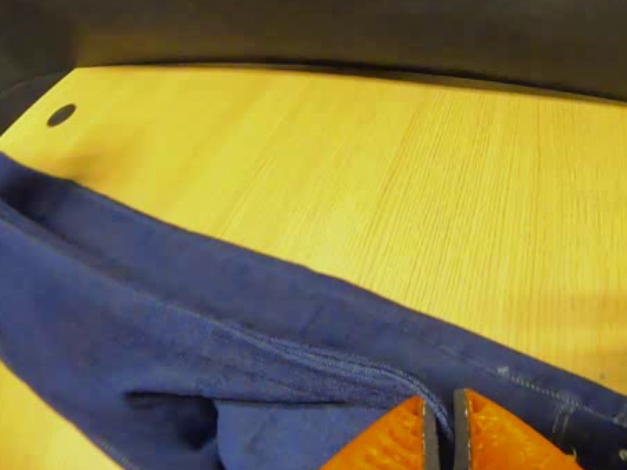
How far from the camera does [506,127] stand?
39.7 centimetres

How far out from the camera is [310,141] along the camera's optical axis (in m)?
0.446

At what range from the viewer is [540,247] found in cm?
30.8

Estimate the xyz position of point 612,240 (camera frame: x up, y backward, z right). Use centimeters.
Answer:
(-0.8, -29.3, 23.3)

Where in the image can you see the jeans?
[138,327]

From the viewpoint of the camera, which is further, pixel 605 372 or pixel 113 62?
pixel 113 62

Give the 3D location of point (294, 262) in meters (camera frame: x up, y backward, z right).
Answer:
(-0.023, -0.332, -0.015)

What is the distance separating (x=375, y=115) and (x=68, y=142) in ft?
1.523

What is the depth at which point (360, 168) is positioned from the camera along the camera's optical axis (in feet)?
1.329

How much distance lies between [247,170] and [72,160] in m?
0.299

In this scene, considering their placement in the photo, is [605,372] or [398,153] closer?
[605,372]

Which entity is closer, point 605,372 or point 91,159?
point 605,372

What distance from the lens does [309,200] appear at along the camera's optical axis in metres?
0.395

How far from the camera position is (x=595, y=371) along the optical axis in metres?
0.237

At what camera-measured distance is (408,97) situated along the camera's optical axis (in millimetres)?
458

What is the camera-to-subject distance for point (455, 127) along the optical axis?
0.412 meters

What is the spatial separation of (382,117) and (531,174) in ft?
0.558

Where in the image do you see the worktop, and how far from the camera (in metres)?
(455, 174), 0.374 metres

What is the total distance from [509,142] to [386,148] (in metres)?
0.119
